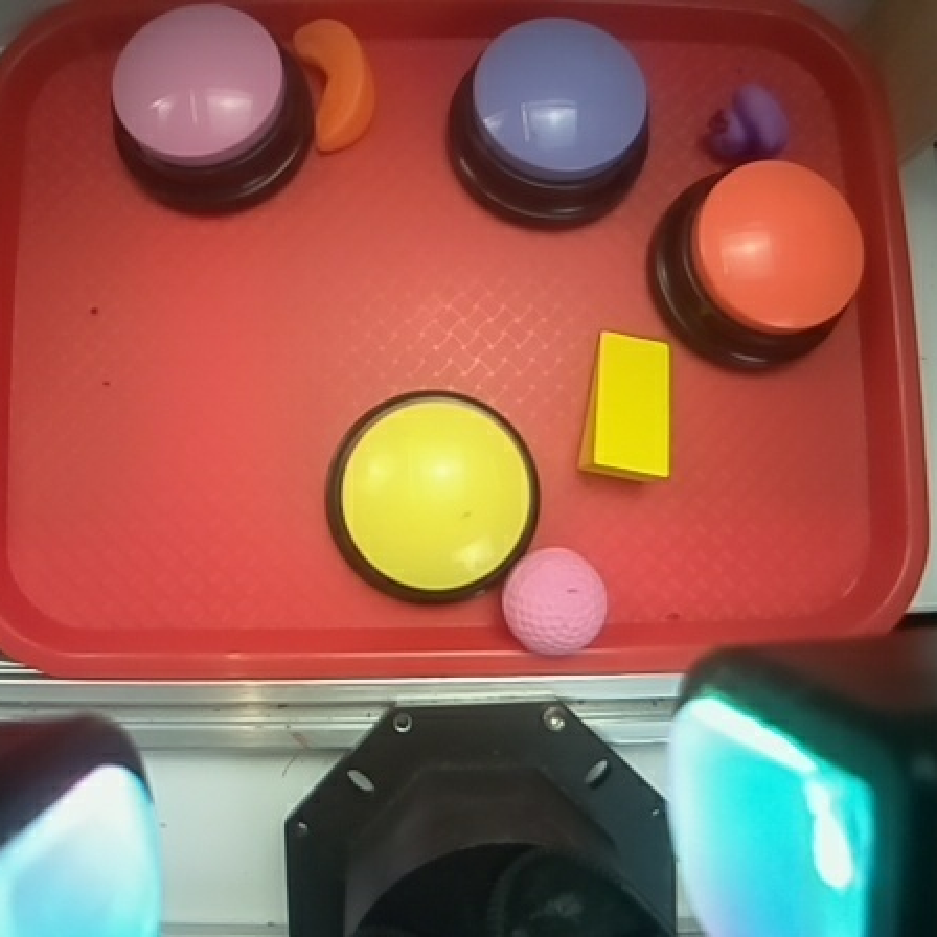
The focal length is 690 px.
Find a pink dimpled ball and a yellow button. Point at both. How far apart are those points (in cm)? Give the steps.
Pink dimpled ball: pixel (555, 603), depth ≈ 25.7 cm
Yellow button: pixel (433, 494), depth ≈ 25.7 cm
Difference across the image ≈ 6.1 cm
Depth difference = 25.7 − 25.7 = 0.0 cm
Straight-line distance = √(difference across the image² + depth difference²) = √(6.1² + 0.0²) = 6.1 cm
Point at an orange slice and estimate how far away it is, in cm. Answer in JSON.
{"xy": [335, 78], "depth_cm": 28.7}
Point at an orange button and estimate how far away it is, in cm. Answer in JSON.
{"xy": [772, 252], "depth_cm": 25.9}
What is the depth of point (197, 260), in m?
0.293
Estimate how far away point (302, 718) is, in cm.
28.4
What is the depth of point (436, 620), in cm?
28.6
